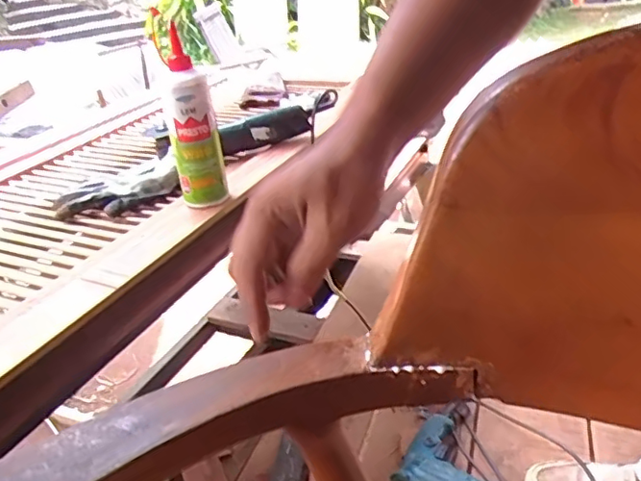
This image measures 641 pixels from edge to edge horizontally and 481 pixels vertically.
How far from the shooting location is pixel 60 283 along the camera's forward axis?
2.254 ft

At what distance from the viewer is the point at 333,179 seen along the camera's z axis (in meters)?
0.337

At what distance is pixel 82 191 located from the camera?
91.5 centimetres

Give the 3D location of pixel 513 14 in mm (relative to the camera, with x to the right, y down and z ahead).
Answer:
(134, -156, 397)

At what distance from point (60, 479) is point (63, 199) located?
75.3cm

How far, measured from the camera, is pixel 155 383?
1393 mm

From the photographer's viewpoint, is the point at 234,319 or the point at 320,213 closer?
the point at 320,213

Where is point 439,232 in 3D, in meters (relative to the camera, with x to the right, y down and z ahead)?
(0.056, -0.004, 0.269)

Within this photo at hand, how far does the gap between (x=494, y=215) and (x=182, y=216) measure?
24.22 inches

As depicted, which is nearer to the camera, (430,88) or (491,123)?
(491,123)

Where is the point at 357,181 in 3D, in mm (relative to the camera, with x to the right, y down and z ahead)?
(22, -36, 349)

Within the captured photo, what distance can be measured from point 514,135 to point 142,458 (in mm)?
216

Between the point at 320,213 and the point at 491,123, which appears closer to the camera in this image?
the point at 491,123

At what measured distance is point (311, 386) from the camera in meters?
0.292

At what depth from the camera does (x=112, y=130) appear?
1.256 metres

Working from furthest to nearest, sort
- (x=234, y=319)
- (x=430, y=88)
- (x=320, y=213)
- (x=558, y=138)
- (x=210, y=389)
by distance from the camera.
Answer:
(x=234, y=319)
(x=430, y=88)
(x=320, y=213)
(x=210, y=389)
(x=558, y=138)

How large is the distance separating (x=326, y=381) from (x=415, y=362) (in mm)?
47

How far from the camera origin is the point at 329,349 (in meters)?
0.313

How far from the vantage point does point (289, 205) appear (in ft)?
1.127

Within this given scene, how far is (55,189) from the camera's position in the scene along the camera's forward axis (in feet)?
3.418

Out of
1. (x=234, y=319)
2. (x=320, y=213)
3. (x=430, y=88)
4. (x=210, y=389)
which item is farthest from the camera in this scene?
(x=234, y=319)

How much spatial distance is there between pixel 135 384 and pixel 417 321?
3.862 feet

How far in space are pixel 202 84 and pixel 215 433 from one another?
569 mm
